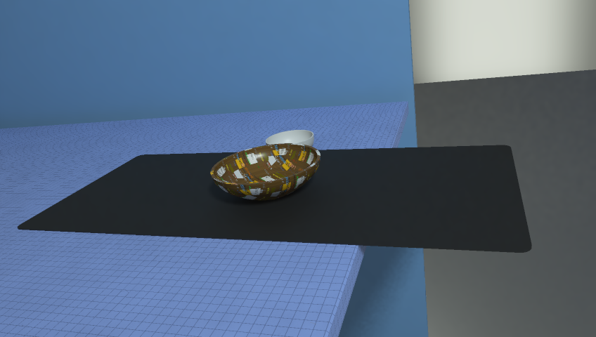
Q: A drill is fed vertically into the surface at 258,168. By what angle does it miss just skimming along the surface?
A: Around 52°.
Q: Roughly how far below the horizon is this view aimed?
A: Around 21°.
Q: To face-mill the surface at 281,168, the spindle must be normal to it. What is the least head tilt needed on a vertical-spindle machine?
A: Around 35°.
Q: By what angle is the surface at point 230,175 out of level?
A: Around 45°.
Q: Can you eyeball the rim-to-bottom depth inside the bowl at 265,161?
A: Around 0.037 m.
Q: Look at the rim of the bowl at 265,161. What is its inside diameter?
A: Around 0.151 m.
